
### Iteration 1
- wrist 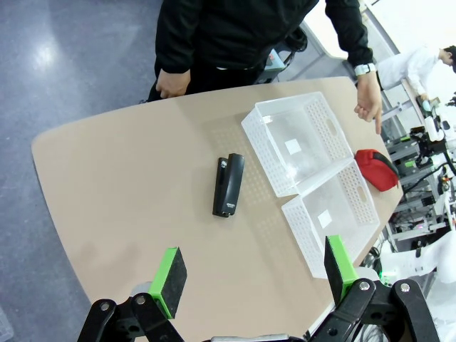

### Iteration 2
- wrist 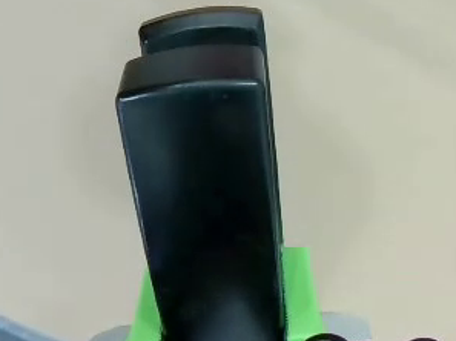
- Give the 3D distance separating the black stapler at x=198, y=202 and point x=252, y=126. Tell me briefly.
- Just about 1.8 cm.
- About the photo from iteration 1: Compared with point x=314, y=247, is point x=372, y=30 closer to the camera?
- no
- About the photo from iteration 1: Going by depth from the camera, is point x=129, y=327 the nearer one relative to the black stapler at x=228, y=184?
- yes
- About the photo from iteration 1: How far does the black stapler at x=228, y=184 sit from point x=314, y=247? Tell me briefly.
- I'd say 24.2 cm.
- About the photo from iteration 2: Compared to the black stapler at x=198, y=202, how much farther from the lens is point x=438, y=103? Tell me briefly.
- 27.0 cm, approximately.
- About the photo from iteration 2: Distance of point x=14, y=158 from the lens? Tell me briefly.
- Close to 38.8 cm.
